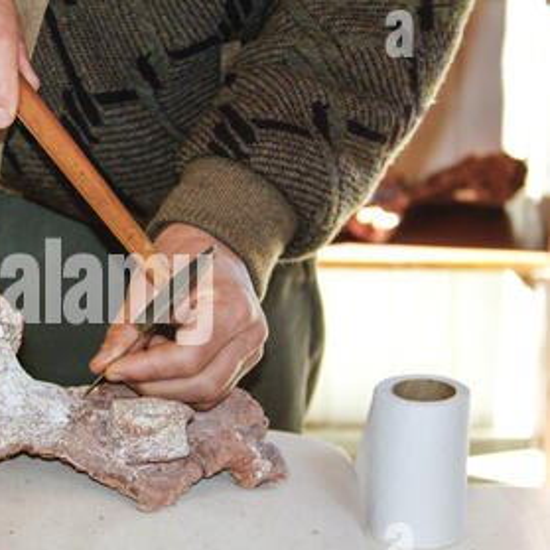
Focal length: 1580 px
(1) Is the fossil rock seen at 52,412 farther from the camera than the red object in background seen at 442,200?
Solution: No.
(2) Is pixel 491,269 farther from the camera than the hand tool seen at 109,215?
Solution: Yes.
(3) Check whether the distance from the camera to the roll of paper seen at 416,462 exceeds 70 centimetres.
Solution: Yes.
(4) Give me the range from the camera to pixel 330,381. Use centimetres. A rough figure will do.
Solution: Approximately 221 centimetres.
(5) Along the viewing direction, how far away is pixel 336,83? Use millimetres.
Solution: Approximately 1131 millimetres.
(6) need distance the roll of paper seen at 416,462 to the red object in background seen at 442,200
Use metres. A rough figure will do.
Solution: Approximately 1.20 metres.
